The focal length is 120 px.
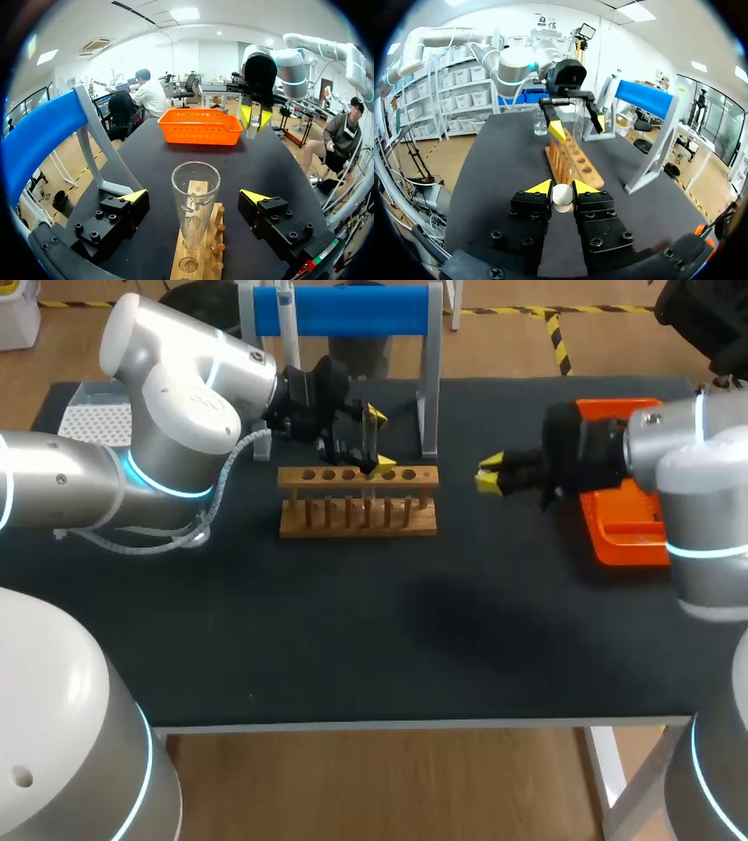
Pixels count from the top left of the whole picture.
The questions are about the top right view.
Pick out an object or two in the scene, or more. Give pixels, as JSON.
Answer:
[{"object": "white stopper", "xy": [562, 199]}]

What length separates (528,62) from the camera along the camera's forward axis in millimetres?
307

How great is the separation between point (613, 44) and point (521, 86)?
302.8 cm

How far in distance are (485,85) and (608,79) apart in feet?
7.255

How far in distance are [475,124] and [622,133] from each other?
2587 mm

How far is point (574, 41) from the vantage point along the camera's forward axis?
1524 millimetres

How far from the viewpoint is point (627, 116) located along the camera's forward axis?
2.696m

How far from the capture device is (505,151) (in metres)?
0.406

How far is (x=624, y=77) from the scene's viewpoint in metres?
2.661

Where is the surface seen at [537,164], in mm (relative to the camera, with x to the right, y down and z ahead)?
(-81, 86, 369)

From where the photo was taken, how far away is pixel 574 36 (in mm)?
1341

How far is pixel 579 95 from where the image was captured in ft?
0.891

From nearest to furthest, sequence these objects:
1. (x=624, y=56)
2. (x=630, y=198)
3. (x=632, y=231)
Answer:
(x=632, y=231) < (x=630, y=198) < (x=624, y=56)

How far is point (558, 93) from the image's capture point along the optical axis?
270 millimetres

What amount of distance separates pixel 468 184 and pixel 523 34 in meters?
2.476

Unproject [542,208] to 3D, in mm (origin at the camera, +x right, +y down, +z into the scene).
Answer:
(-14, 48, 71)

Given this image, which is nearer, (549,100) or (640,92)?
(549,100)

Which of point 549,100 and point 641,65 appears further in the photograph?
point 641,65
